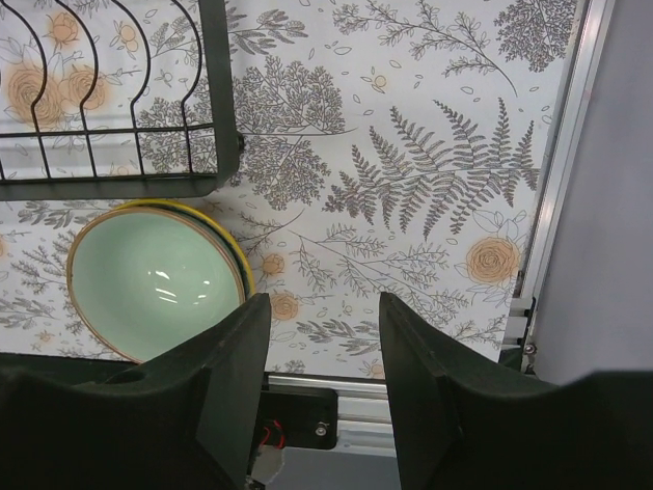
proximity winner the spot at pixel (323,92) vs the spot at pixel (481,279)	The spot at pixel (323,92)
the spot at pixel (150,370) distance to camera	7.9 centimetres
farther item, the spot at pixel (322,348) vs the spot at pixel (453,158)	The spot at pixel (322,348)
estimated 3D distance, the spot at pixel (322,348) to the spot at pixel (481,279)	14.7 centimetres
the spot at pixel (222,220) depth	32.3 centimetres
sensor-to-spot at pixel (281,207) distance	31.5 centimetres
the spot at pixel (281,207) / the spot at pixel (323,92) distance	8.9 centimetres
